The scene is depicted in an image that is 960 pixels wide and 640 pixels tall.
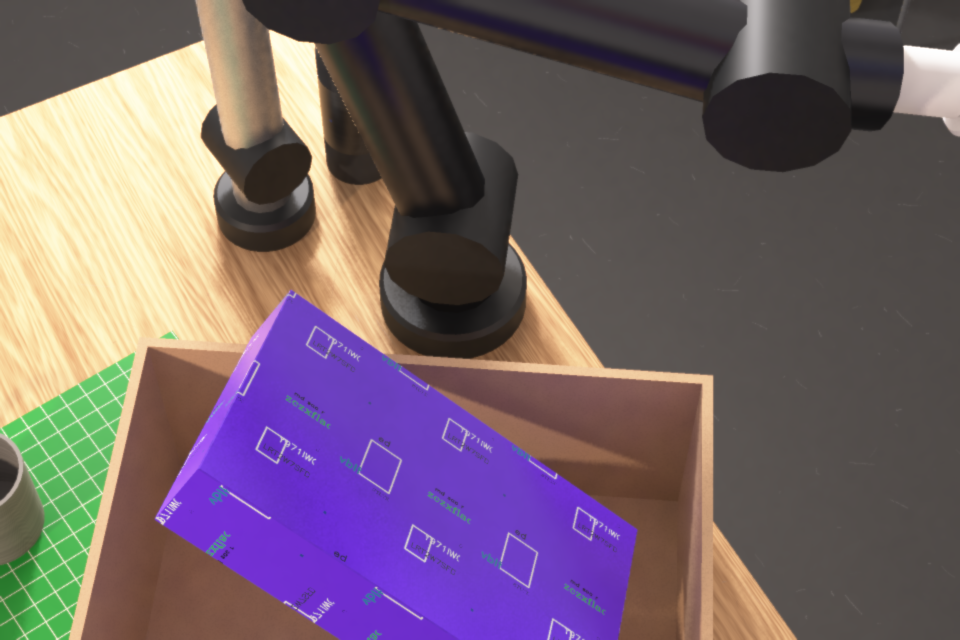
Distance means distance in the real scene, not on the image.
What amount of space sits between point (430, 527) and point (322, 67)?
19.03 inches

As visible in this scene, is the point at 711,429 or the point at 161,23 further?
the point at 161,23

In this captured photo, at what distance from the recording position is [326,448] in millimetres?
1032

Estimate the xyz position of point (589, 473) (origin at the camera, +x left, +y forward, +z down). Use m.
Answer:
(-0.083, 1.280, 0.116)

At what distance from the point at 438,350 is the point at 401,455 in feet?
1.00

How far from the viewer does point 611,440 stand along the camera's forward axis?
4.062 ft

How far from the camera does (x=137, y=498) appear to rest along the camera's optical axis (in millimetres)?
1183

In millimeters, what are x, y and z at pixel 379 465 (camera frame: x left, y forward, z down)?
(62, 1051, 90)

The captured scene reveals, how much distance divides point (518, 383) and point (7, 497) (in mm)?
377

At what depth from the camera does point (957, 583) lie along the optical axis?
2179 mm

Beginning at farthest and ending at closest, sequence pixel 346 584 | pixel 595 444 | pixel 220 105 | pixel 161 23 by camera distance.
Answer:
pixel 161 23 → pixel 220 105 → pixel 595 444 → pixel 346 584

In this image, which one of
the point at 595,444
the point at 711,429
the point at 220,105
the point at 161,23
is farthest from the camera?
the point at 161,23

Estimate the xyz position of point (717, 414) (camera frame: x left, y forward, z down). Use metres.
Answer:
(-0.325, 2.322, 0.129)

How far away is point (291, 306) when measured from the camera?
1.10m

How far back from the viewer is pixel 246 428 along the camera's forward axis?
1.00 meters

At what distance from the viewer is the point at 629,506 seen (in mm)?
1302

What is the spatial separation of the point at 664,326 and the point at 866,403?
299 millimetres

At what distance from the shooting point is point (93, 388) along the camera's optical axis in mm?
1364

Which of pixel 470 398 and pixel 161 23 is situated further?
pixel 161 23

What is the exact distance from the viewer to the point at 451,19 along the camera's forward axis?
42.46 inches

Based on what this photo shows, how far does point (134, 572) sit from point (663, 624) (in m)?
0.38

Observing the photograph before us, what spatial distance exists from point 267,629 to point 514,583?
0.26 meters

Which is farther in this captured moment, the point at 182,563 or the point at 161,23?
the point at 161,23
